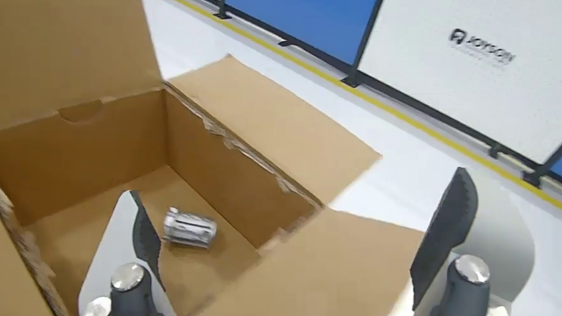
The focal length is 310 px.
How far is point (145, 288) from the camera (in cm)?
7.8
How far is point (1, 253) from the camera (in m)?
0.212
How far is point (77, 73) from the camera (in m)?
0.360
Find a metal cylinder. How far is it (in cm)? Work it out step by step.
Location: (190, 227)
Edges: (163, 222), (214, 238)
Size in pixels = sqrt((214 - 163)^2 + (238 - 222)^2) = 53 px
Actual size ≈ 6.8 cm
Depth = focal length * actual size / size in pixels = 310 * 6.8 / 53 = 39.8 cm
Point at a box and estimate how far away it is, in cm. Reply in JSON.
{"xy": [68, 141], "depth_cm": 37.9}
